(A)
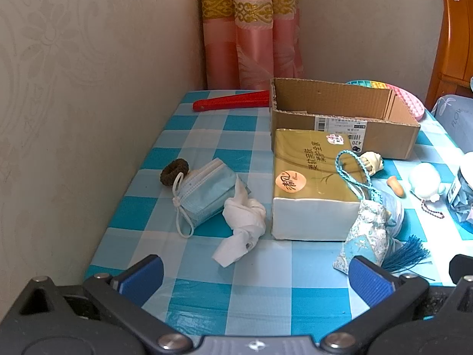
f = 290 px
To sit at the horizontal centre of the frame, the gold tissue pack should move left.
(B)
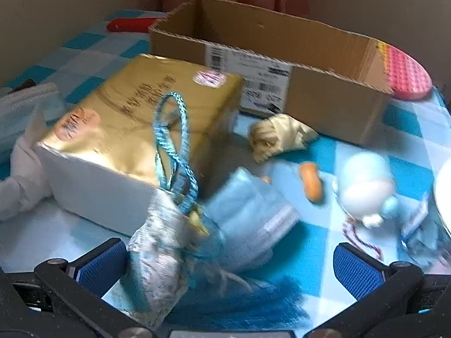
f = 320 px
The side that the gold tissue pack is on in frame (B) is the left.
